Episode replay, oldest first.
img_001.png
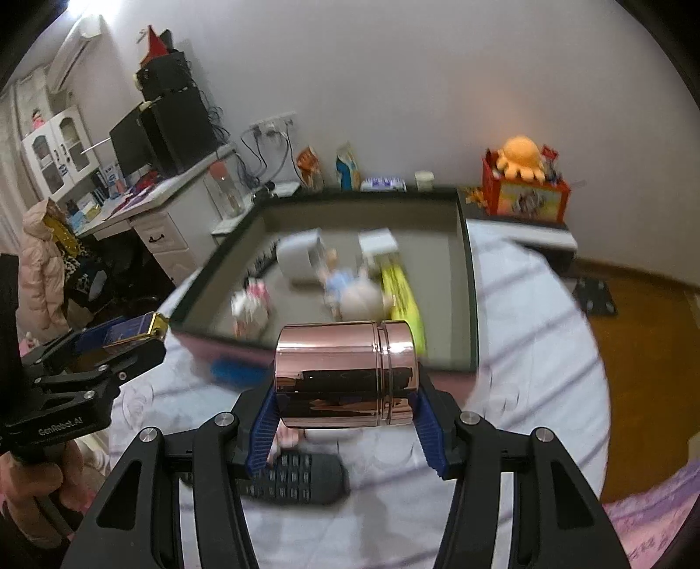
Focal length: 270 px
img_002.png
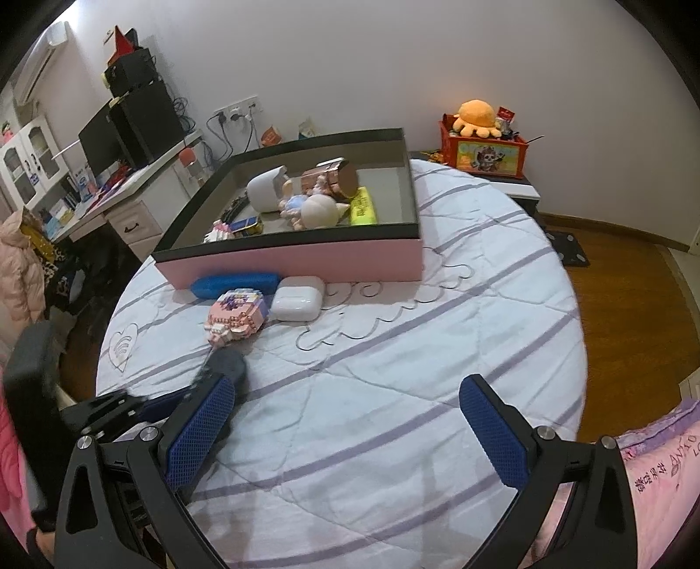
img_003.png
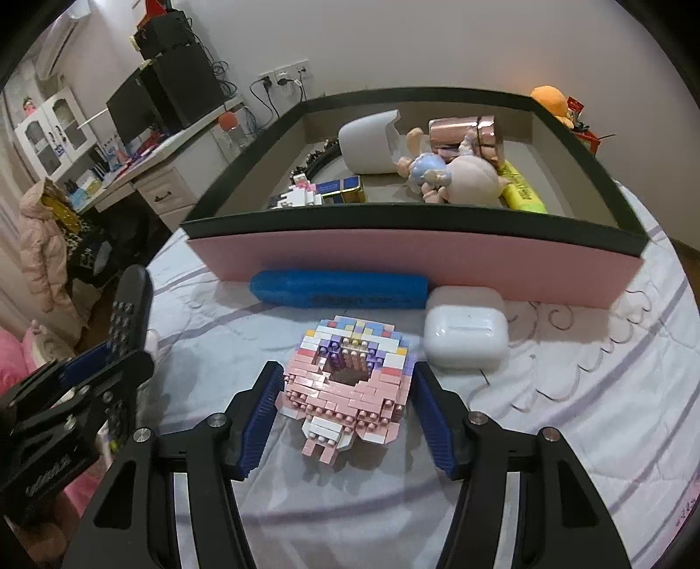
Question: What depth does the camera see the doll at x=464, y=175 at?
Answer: 14.1 centimetres

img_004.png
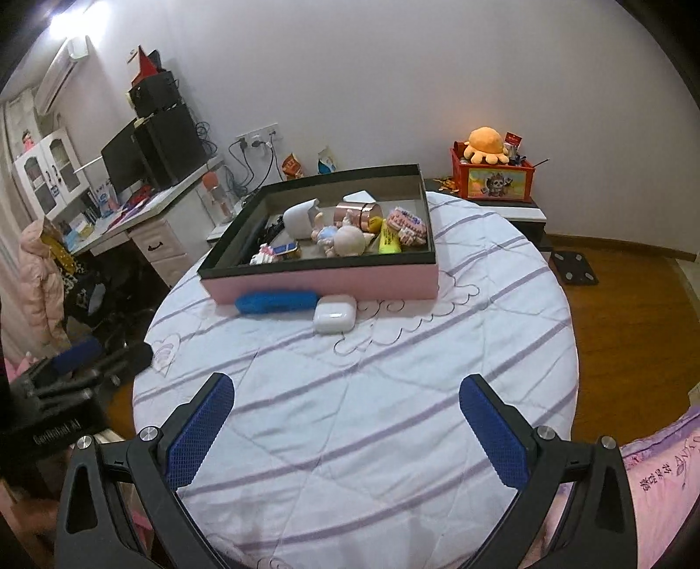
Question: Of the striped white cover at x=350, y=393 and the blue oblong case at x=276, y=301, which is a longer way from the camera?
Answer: the blue oblong case

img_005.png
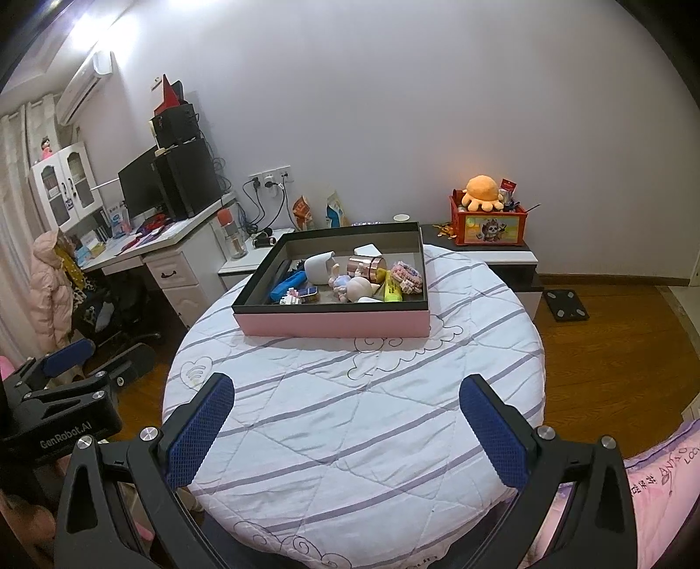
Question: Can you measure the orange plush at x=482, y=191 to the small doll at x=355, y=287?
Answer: 89.6 centimetres

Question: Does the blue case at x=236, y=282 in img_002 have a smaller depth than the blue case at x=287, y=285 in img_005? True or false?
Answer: true

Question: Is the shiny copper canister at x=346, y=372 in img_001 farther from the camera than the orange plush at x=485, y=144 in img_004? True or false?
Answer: false

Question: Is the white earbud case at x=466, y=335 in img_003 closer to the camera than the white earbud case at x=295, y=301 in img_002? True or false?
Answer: true

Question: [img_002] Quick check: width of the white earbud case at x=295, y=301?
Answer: 4.2 centimetres

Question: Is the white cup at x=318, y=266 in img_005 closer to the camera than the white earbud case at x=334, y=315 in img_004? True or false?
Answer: false

